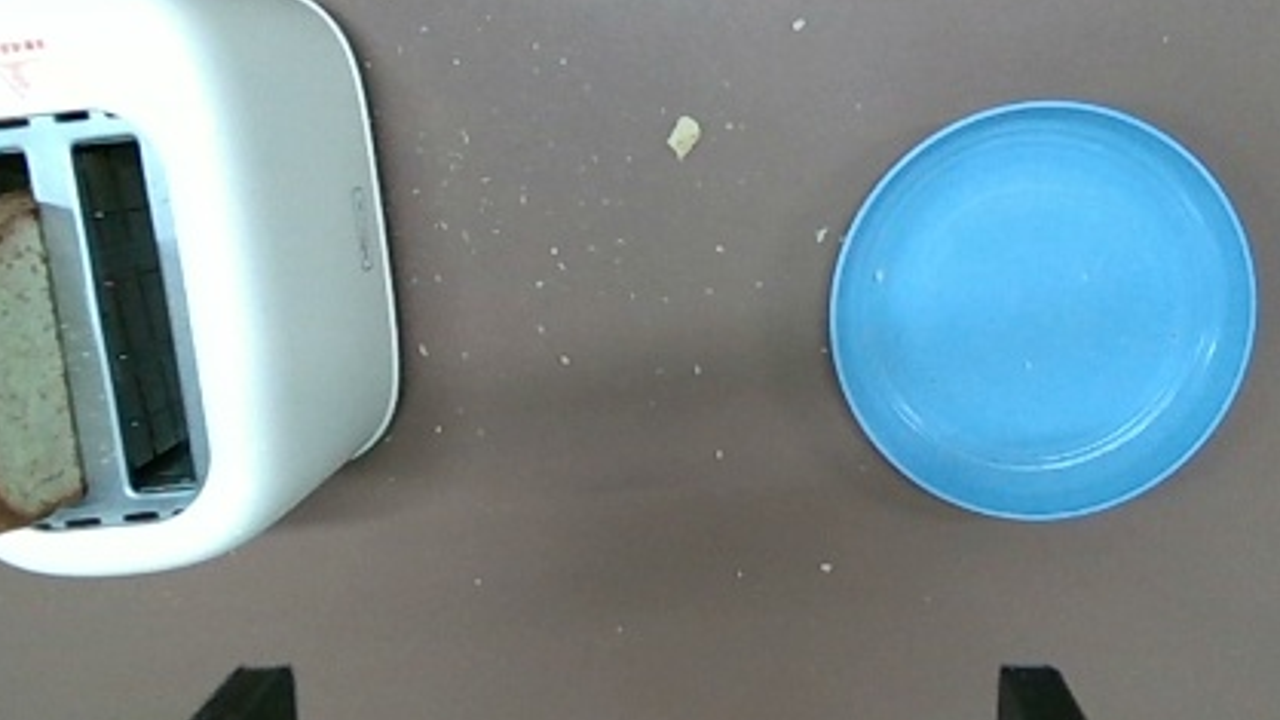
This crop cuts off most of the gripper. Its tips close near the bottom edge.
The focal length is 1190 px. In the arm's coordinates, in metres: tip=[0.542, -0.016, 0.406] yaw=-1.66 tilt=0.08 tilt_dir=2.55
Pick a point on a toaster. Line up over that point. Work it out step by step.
Toaster: at (176, 108)
Where the gripper would land: (738, 236)
Error right in the image ≈ -0.189 m
Error up in the image ≈ 0.072 m
Image right, in the arm's axes = (cos(yaw), sin(yaw)) = (cos(-1.66), sin(-1.66)) = (-0.089, -0.996)
Image up, in the arm's axes = (-sin(yaw), cos(yaw)) = (0.996, -0.089)
Move = error right × image right + error up × image up = -0.189 × (-0.089, -0.996) + 0.072 × (0.996, -0.089) = (0.089, 0.182) m
New position = tip + move = (0.542, -0.016) + (0.089, 0.182) = (0.631, 0.166) m
Distance to move = √(0.089² + 0.182²) = 0.203 m
Already lined up (within 0.02 m)? 0.203 ≥ 0.02, so no
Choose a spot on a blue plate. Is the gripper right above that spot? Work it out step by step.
Blue plate: at (1045, 268)
Where the gripper would land: (738, 236)
Error right in the image ≈ 0.146 m
Error up in the image ≈ -0.017 m
Image right, in the arm's axes = (cos(yaw), sin(yaw)) = (cos(-1.66), sin(-1.66)) = (-0.089, -0.996)
Image up, in the arm's axes = (-sin(yaw), cos(yaw)) = (0.996, -0.089)
Move = error right × image right + error up × image up = 0.146 × (-0.089, -0.996) + (-0.017) × (0.996, -0.089) = (-0.030, -0.144) m
New position = tip + move = (0.542, -0.016) + (-0.030, -0.144) = (0.512, -0.160) m
Distance to move = √((-0.030)² + (-0.144)²) = 0.147 m
Lined up (within 0.02 m)? 0.147 ≥ 0.02, so no
